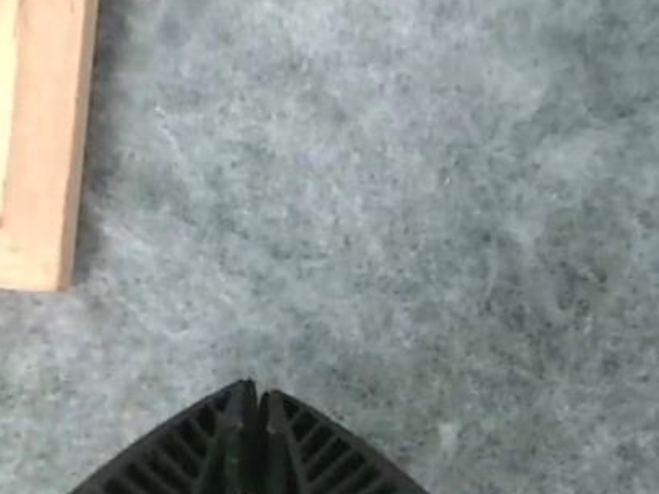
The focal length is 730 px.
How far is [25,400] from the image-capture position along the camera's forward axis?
125 millimetres

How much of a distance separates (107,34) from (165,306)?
49 millimetres

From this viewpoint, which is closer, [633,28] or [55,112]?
[55,112]

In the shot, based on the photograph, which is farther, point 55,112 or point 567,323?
point 567,323

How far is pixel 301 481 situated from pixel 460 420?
0.150ft

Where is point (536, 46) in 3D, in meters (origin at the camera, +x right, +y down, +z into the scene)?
(0.038, -0.037, 0.142)

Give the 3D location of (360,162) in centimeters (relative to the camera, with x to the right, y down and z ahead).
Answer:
(0.6, -1.5, 13.6)

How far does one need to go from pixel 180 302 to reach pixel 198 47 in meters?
0.045

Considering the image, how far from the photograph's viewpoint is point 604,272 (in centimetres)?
14.3

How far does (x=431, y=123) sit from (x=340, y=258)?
0.099 ft

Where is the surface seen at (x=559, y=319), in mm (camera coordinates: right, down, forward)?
(43, 14, 141)

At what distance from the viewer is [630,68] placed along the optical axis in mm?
145

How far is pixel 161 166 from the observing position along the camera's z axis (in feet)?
0.425

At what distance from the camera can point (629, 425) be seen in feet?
0.470

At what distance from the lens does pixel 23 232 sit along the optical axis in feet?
0.382

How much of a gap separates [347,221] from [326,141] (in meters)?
0.015

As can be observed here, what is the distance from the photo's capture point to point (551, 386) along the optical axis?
0.141m

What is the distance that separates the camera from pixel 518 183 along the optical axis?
0.461 feet

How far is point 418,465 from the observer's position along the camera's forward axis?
5.34 inches

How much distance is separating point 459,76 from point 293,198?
1.51 inches
